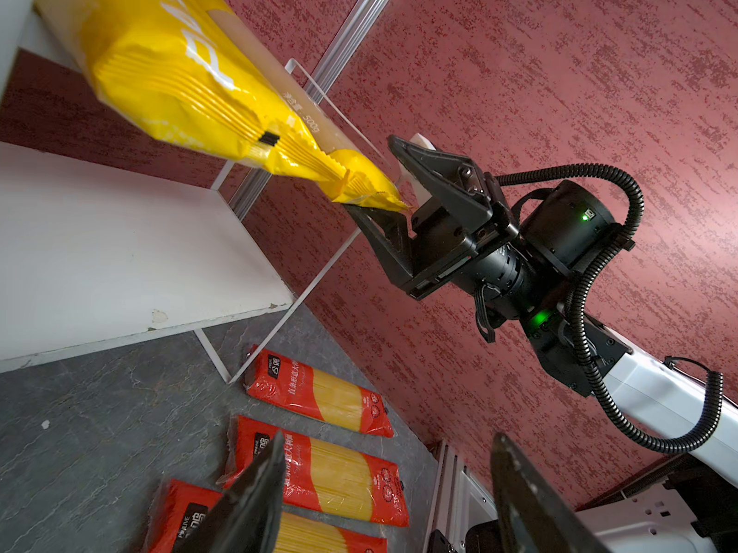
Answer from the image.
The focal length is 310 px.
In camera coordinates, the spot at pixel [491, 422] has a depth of 68 centimeters.
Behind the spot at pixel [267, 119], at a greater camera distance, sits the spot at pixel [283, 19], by 42 centimeters.
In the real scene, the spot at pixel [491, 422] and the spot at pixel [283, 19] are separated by 84 centimeters, point to point.
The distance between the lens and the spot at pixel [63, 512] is 28 centimeters.
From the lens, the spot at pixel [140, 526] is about 30 centimeters away.
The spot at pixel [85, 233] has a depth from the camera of 27 centimeters.
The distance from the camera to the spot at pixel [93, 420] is 33 centimeters.
